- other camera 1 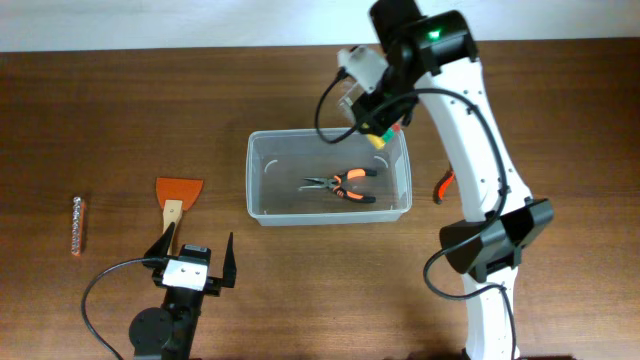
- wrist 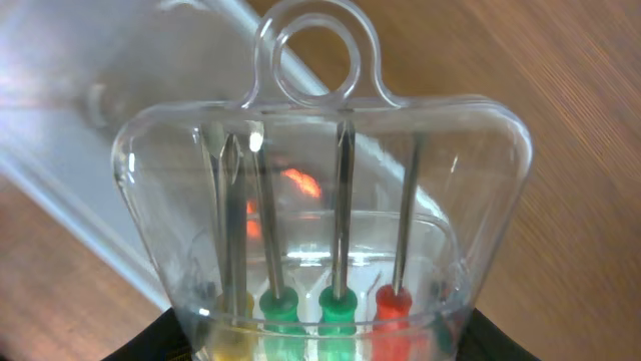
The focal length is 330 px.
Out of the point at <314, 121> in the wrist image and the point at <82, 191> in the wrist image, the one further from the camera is the point at <82, 191> in the wrist image.
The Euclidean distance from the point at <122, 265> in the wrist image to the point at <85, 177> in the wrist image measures nine centimetres.
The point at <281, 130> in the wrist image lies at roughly twenty-eight centimetres from the camera.
